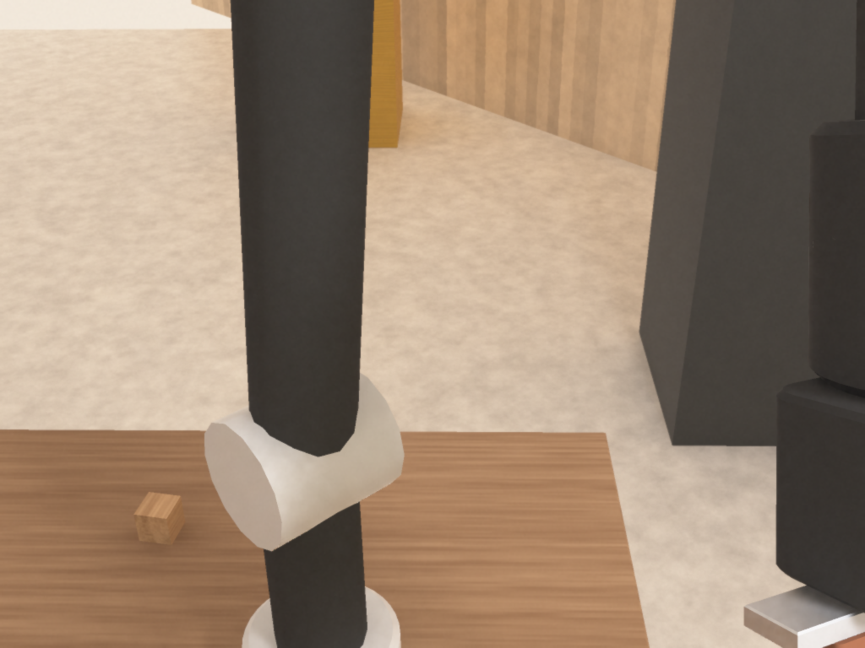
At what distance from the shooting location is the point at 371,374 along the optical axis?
2297mm

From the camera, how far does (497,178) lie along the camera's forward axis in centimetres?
325.1

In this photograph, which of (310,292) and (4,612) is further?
(4,612)

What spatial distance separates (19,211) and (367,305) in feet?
4.033

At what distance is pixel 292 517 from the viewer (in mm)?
464

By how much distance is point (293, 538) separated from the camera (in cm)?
48.8

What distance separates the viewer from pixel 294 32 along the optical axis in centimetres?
34.9

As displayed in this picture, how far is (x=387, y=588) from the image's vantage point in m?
0.641

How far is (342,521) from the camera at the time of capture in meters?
0.502

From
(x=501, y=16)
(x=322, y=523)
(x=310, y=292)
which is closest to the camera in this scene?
(x=310, y=292)

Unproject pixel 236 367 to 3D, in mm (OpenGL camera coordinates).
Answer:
(-447, -99, -2327)

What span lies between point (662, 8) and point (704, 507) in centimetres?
173.3

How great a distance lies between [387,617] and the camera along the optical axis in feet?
1.887

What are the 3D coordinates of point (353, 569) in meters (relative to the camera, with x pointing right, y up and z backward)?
(-0.041, -0.127, -0.525)

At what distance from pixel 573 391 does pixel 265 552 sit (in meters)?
1.757

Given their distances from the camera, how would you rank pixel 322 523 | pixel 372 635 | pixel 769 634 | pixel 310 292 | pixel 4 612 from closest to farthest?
pixel 769 634, pixel 310 292, pixel 322 523, pixel 372 635, pixel 4 612

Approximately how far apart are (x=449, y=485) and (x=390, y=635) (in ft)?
0.577

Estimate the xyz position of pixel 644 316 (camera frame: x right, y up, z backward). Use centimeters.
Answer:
(49.2, 1.7, -236.8)

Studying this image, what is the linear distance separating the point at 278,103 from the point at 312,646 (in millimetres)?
302

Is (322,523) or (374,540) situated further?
(374,540)

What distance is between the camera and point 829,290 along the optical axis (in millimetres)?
247

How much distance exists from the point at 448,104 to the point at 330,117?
11.745 feet

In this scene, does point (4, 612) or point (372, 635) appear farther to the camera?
point (4, 612)
